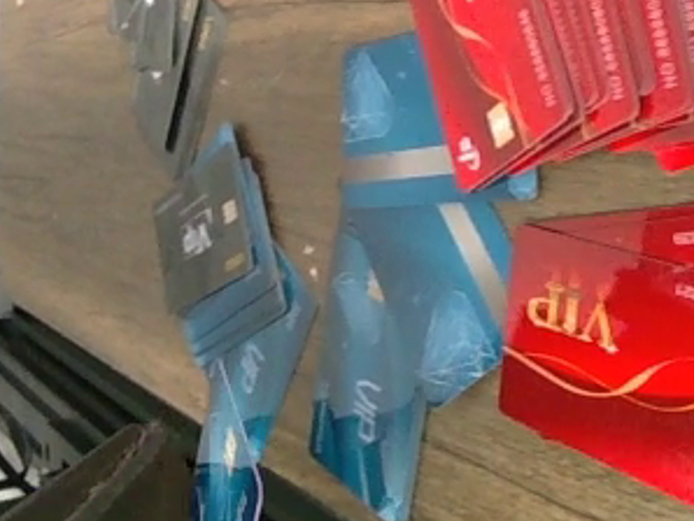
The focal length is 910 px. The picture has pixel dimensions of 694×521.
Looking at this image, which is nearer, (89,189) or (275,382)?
(275,382)

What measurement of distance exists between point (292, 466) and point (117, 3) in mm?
254

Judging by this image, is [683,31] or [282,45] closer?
[683,31]

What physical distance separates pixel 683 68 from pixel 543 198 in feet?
0.202

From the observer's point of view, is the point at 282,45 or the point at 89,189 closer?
the point at 282,45

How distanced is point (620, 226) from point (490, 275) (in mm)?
49

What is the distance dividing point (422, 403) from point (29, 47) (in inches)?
16.92

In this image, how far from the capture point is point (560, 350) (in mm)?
237

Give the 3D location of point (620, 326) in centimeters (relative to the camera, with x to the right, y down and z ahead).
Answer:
(6.7, 1.6, 22.0)

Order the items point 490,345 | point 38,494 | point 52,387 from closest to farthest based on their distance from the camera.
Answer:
point 38,494 → point 490,345 → point 52,387

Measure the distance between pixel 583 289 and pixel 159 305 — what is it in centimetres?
26.8

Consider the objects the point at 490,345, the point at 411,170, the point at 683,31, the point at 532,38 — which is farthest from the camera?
the point at 411,170

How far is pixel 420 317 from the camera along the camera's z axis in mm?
282

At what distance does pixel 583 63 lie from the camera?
21.0 centimetres

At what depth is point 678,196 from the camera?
20.6 centimetres

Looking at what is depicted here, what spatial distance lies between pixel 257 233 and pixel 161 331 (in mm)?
113

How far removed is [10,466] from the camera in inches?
26.45

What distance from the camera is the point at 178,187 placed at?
0.418 metres

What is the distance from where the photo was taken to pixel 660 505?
0.219m

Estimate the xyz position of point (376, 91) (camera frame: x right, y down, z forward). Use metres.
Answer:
(0.010, -0.055, 0.292)

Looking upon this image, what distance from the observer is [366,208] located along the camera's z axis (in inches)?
11.86

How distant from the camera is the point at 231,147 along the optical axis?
372 mm

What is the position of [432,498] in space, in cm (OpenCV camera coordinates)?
(2.7, 7.3, 29.1)
